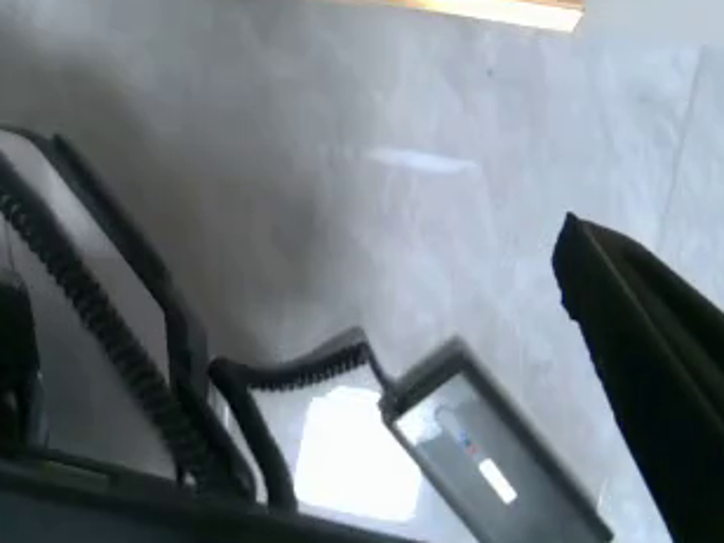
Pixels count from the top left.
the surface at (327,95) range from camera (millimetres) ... 724
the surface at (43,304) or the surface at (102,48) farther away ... surface at (102,48)
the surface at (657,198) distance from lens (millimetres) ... 763
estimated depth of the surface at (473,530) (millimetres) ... 757
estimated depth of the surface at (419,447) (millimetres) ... 744
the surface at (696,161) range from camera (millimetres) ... 768
